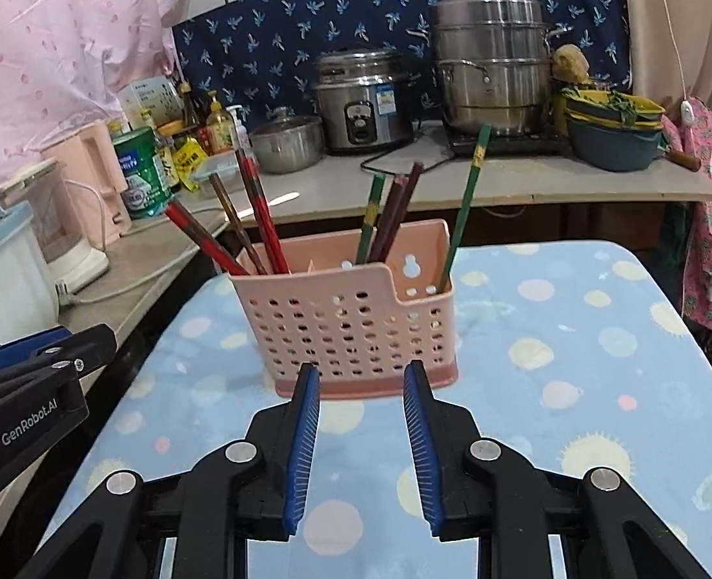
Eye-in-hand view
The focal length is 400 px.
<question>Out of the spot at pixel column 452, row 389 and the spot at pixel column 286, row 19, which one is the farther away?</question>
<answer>spot at pixel column 286, row 19</answer>
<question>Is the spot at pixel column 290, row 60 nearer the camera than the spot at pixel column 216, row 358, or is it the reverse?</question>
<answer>spot at pixel column 216, row 358</answer>
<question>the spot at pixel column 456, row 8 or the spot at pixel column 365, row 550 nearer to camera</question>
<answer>spot at pixel column 365, row 550</answer>
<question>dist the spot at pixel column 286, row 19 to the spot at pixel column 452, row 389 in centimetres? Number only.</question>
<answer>115.0</answer>
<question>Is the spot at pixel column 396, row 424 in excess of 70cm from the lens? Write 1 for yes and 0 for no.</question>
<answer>0</answer>
